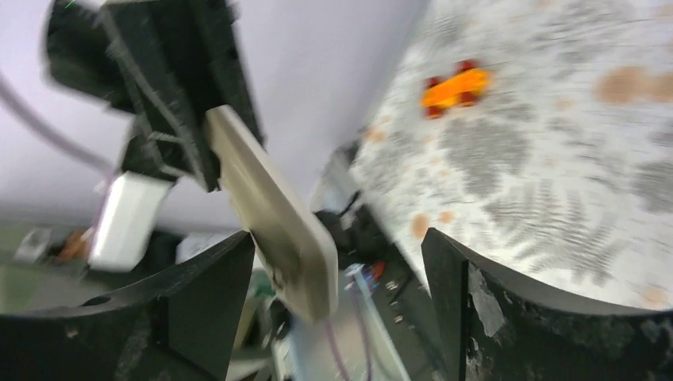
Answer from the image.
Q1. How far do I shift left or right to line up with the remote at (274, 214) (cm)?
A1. Left: 2.5 centimeters

